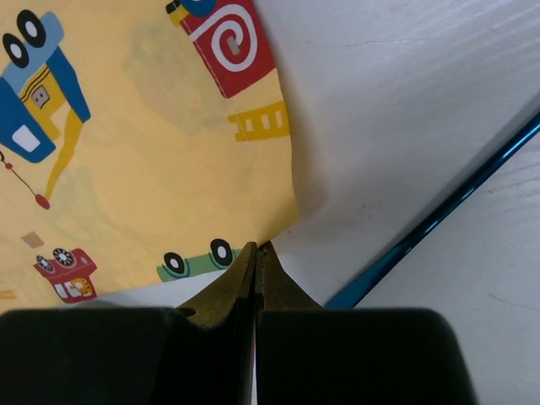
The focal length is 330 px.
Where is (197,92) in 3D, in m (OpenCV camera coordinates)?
(-0.034, -0.052, 0.153)

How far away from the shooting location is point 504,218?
12.5cm

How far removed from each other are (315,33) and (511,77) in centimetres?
6.6

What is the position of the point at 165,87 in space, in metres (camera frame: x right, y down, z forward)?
(-0.051, -0.056, 0.159)

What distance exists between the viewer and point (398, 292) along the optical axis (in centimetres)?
16.2

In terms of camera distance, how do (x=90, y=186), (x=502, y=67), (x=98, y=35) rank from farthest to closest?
(x=90, y=186) > (x=98, y=35) > (x=502, y=67)

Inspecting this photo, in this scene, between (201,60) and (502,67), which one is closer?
(502,67)

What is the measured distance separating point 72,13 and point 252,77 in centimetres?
9.9

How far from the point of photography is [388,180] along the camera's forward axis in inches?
5.37

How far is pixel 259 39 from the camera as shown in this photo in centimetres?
13.0

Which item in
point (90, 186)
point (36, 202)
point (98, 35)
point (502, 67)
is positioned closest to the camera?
point (502, 67)

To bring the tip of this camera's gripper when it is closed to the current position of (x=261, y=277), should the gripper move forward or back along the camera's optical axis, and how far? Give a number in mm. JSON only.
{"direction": "back", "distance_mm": 48}

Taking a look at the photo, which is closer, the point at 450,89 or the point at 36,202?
the point at 450,89

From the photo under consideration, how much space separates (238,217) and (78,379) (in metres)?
0.152

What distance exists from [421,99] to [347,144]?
1.26 inches

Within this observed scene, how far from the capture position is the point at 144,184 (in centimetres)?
19.9

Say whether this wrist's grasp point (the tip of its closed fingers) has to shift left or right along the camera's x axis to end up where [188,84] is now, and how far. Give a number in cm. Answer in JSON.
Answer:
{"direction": "left", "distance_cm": 3.3}

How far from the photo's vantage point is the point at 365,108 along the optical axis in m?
0.127

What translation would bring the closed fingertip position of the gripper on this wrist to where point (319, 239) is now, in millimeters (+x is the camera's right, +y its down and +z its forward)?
(29, -2, 17)

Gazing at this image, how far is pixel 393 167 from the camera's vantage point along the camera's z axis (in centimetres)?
13.3

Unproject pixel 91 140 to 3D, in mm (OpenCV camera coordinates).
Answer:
(-109, -39, 199)

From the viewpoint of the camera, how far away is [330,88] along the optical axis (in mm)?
129

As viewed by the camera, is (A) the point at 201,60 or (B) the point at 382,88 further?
(A) the point at 201,60

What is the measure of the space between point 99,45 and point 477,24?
0.163m

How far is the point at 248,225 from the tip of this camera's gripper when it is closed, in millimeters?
34

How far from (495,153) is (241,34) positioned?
10.4cm

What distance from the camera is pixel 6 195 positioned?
27.4cm
